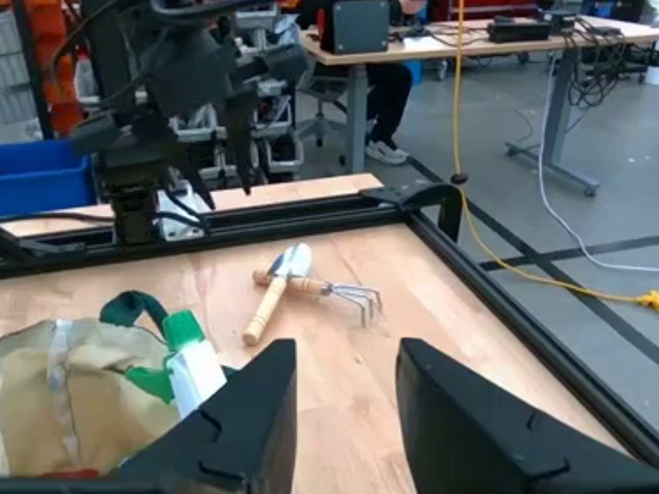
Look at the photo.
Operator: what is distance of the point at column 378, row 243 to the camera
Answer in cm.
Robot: approx. 76.0 centimetres
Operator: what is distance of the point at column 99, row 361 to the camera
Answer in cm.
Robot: approx. 36.6 centimetres
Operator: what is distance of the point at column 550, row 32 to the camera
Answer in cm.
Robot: approx. 264.6 centimetres
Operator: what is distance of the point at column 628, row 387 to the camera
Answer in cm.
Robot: approx. 178.2 centimetres
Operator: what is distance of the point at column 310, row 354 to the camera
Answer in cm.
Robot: approx. 55.8 centimetres
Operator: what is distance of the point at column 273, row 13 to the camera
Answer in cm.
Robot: approx. 218.2 centimetres
